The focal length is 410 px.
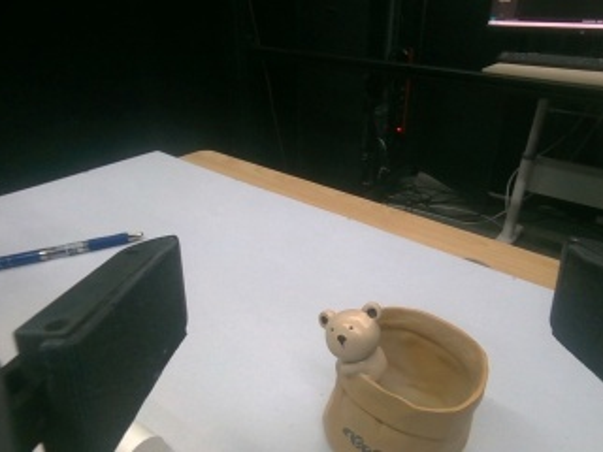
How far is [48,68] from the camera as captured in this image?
926 millimetres

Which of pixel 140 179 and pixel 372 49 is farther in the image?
pixel 372 49

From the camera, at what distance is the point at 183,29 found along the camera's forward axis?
3.960 ft

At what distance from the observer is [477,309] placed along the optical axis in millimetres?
359

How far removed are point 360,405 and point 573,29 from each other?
1.578 metres

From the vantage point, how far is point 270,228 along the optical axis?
1.598ft

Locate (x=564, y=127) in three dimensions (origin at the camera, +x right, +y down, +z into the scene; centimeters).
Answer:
(112.4, -42.3, 168.2)

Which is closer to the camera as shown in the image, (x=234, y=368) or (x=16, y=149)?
(x=234, y=368)

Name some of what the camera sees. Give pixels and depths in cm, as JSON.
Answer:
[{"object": "pen", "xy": [59, 251], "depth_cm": 43.4}]

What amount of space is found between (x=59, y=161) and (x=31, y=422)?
1.084 meters

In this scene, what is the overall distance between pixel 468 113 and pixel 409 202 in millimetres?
510

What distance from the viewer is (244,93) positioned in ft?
4.666

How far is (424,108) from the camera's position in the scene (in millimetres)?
1968

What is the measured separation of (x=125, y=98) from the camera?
3.584ft

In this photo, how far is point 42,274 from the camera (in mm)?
409

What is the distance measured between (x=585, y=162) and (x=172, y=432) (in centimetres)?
199.3

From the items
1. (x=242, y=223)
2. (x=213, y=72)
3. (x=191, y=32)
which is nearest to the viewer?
(x=242, y=223)

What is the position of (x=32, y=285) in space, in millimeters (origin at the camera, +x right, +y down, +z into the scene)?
(-250, 55, 393)
